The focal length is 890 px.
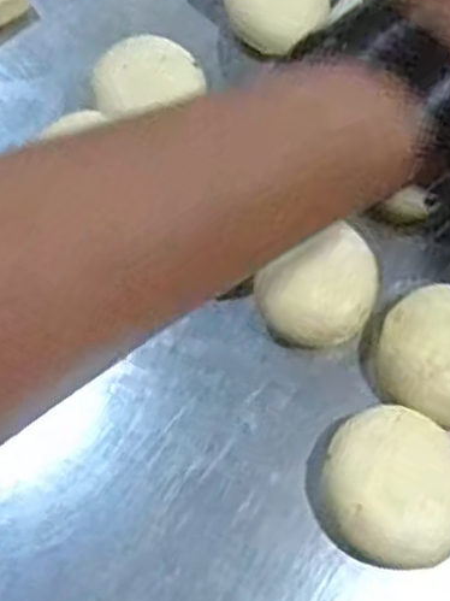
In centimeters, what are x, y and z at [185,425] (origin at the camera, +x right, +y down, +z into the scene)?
(-1.8, 5.7, 41.1)

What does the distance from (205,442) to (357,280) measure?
102 mm

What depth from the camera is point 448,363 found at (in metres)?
0.398

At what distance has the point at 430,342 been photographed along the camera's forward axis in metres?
0.400

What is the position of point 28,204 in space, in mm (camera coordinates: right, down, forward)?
(-44, -22, 196)

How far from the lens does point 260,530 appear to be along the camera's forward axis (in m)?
0.394

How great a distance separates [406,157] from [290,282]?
196 mm

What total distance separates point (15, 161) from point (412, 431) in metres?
0.241

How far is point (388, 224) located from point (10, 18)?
0.240 metres

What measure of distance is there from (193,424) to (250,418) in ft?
0.086

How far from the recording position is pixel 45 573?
0.388m

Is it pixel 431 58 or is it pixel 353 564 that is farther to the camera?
pixel 353 564

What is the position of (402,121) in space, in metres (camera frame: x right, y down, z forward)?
(0.043, -0.044, 0.222)

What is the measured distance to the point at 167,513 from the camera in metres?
0.396

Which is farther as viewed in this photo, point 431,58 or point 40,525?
point 40,525

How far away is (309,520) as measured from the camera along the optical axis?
39.4 cm

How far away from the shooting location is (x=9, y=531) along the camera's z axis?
0.391 m

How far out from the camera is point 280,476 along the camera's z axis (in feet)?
1.320

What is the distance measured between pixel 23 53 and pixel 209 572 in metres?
0.294

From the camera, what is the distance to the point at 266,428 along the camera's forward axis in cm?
41.0
